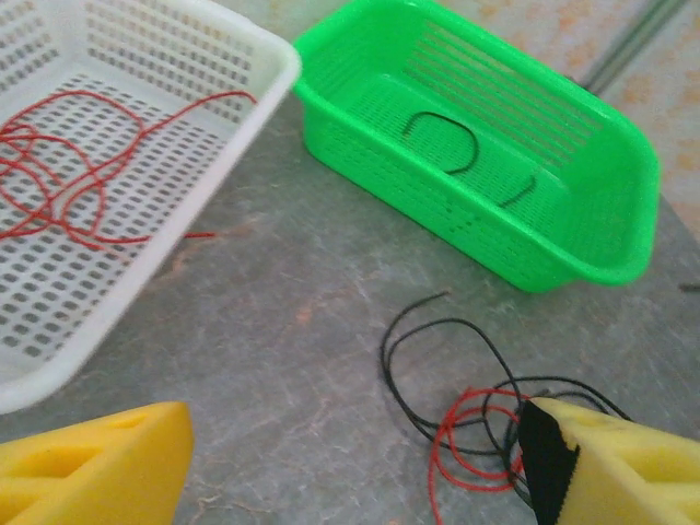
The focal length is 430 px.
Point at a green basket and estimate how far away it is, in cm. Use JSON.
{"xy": [465, 133], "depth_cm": 54.5}
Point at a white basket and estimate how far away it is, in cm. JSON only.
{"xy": [156, 55], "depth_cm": 40.7}
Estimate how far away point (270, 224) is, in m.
0.403
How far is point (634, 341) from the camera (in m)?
0.453
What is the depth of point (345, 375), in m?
0.349
